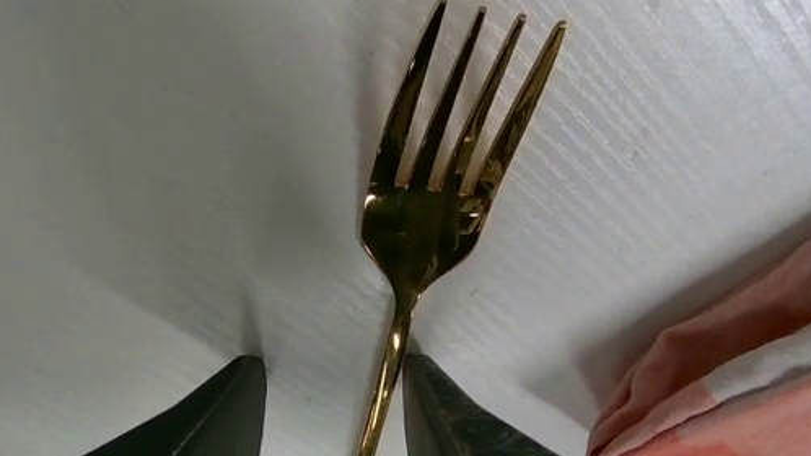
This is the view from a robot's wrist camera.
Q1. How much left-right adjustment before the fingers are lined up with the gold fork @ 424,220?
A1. Close to 1.9 cm right.

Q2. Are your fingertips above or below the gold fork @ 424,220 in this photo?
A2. The fingertips appear below the gold fork @ 424,220 in the photo.

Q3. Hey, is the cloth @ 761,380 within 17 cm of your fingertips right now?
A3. Yep

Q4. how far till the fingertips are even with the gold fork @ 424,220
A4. 0.7 cm from the fingertips.

